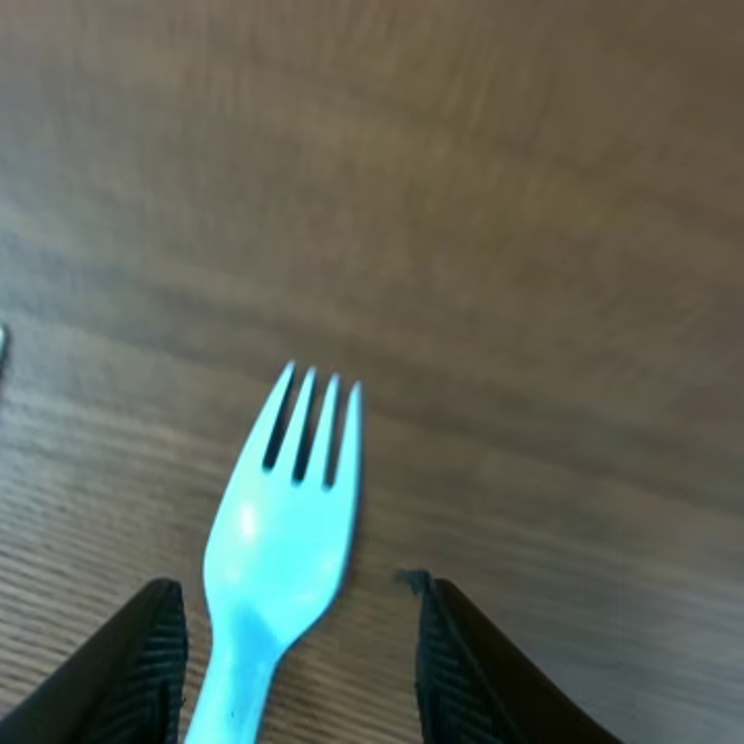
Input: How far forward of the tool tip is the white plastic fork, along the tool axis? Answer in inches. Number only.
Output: 1.4
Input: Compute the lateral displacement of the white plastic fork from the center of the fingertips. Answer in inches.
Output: left: 0.2
